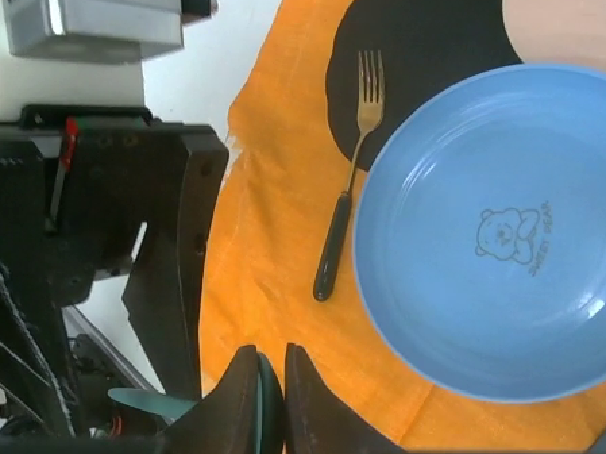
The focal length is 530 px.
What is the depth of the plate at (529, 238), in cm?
30.4
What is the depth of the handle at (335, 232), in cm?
41.3
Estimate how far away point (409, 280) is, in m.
0.366
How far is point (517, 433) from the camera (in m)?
0.319
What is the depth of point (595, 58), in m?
0.302
